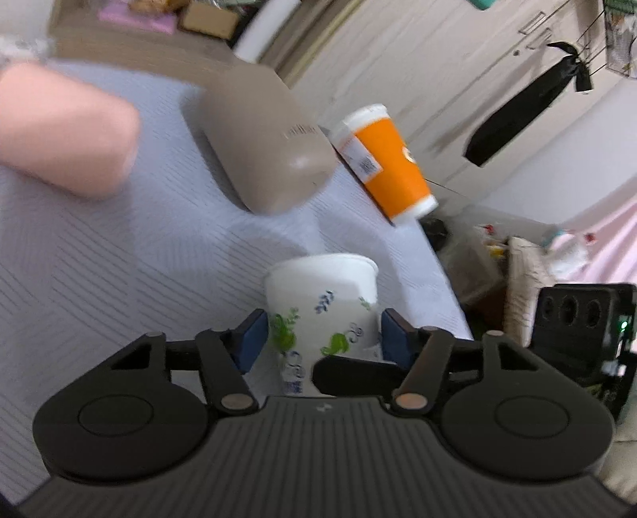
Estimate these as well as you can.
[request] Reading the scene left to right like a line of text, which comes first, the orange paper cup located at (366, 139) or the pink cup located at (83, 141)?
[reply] the pink cup
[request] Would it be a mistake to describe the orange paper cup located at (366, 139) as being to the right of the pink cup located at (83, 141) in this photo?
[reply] no
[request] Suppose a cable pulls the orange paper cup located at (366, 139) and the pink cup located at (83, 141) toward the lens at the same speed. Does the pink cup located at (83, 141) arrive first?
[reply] yes
